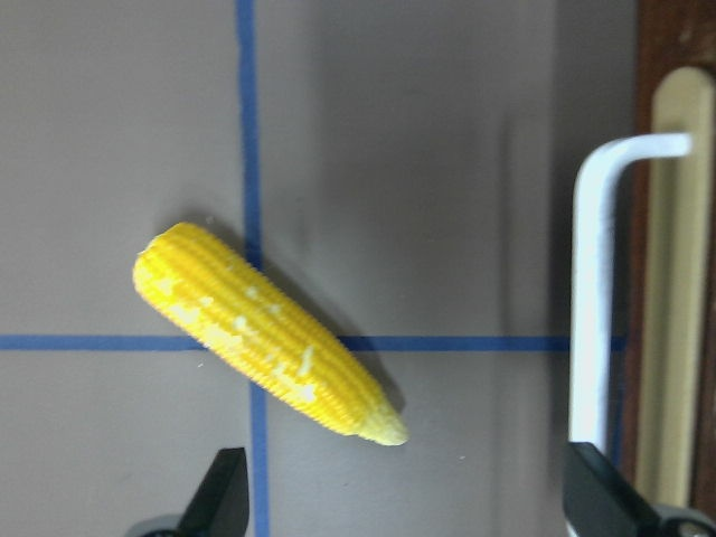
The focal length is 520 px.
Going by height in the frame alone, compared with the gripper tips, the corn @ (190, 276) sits higher.
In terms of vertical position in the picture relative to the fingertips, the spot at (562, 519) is further down.
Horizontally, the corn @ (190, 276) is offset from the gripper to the left.
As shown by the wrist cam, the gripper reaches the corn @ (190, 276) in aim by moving up.
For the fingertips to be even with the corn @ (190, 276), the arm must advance 11 centimetres.
